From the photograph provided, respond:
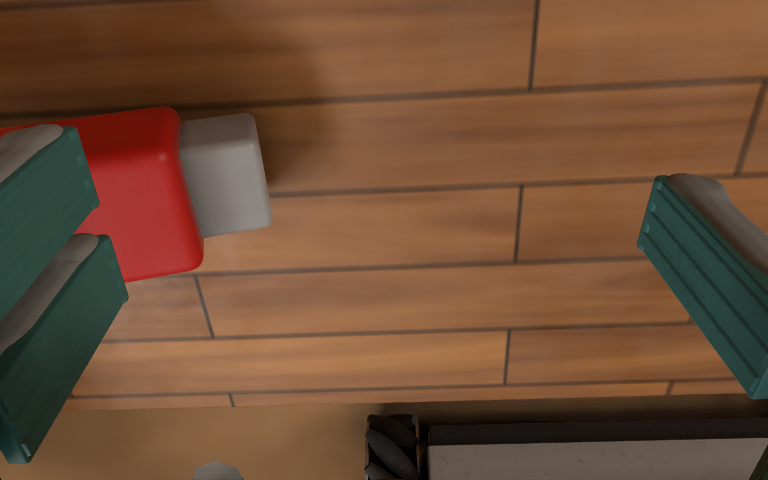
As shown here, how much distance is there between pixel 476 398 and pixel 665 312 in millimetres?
157

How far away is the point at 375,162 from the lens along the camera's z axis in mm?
359

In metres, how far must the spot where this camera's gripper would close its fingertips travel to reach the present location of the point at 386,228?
0.25

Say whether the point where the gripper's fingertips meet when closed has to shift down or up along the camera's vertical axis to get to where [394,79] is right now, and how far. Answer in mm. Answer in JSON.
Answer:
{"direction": "up", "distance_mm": 84}

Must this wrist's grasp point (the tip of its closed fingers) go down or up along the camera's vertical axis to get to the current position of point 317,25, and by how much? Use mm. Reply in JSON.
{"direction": "up", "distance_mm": 108}

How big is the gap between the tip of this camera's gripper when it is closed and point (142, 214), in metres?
0.20

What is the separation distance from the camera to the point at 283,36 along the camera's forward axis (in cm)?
31.7

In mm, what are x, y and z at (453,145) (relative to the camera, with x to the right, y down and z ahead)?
(41, -56, 352)

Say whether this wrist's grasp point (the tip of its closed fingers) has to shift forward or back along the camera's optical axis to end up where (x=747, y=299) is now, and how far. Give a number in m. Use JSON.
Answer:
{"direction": "back", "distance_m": 0.035}

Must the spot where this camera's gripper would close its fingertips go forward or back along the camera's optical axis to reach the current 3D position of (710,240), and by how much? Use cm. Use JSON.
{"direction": "back", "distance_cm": 2.4}

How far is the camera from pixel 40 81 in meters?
0.33

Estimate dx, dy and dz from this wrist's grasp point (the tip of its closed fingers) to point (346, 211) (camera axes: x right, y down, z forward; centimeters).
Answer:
(-2.2, -1.2, 24.6)

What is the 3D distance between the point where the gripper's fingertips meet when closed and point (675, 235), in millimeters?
63

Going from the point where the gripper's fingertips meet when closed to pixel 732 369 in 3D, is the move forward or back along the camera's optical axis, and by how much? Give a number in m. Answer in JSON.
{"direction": "back", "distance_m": 0.030}

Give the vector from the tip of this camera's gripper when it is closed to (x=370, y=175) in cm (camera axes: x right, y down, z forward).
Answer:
(-0.7, -3.4, 23.1)

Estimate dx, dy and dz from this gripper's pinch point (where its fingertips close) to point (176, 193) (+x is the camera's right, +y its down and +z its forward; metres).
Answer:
(-0.101, -0.017, 0.159)

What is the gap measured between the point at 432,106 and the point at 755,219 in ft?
0.73

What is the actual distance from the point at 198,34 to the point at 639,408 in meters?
0.58

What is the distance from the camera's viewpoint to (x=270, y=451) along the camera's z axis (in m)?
0.69

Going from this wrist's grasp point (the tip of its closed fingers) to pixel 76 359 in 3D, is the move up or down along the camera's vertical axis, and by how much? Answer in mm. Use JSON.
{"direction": "down", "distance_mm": 30}
